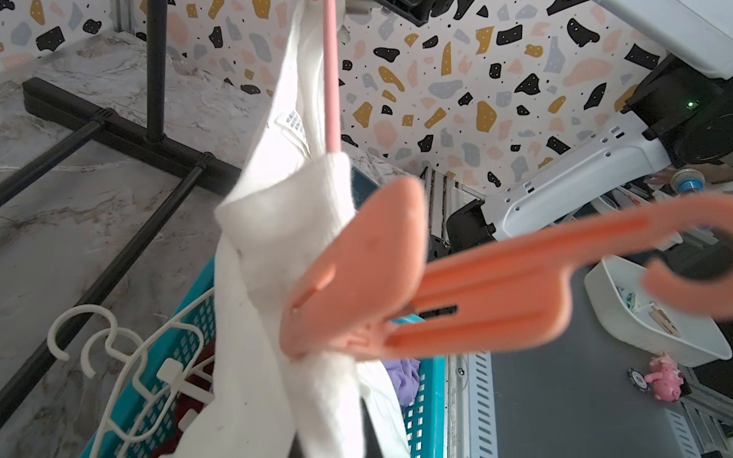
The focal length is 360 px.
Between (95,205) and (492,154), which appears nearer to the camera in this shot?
(95,205)

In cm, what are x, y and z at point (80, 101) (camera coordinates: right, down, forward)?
(-42.0, -17.5, 49.7)

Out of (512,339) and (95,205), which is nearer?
(512,339)

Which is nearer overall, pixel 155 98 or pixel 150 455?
pixel 150 455

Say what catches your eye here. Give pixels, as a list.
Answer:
- t-shirt (278, 238)

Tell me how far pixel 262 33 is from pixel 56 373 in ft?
2.068

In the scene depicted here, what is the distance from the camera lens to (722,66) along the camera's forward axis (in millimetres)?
351

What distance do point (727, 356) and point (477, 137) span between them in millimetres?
588

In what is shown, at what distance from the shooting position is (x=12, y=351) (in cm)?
32.9

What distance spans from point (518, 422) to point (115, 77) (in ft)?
2.737

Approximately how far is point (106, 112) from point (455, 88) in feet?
2.026

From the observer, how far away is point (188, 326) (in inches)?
11.83

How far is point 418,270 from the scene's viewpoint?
6.5 cm

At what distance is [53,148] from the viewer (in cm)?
44.2

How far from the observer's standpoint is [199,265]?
18.33 inches

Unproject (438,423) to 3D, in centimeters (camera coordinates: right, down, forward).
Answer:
(6.7, 17.2, 36.0)

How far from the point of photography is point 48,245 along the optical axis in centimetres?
39.8

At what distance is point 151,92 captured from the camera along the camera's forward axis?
0.449 metres
